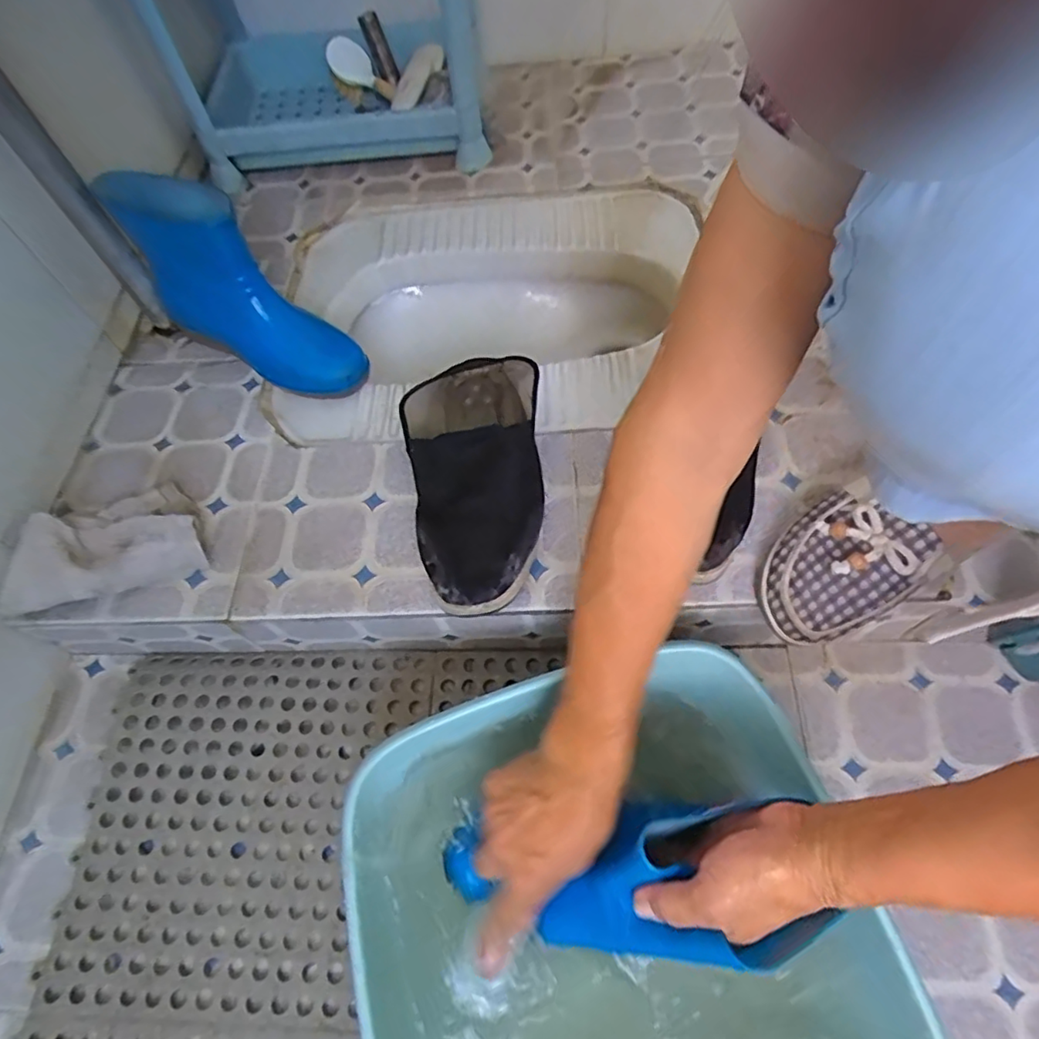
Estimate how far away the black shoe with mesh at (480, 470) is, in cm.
52.7
